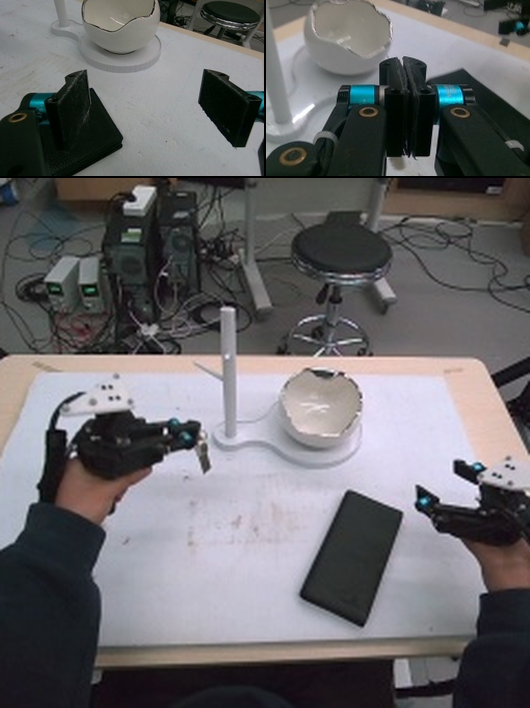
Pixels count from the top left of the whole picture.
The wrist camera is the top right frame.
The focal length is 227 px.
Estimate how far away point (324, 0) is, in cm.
32.8
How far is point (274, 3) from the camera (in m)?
1.998
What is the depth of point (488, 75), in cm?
43.6
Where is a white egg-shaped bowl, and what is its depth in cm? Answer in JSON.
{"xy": [348, 36], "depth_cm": 40.2}
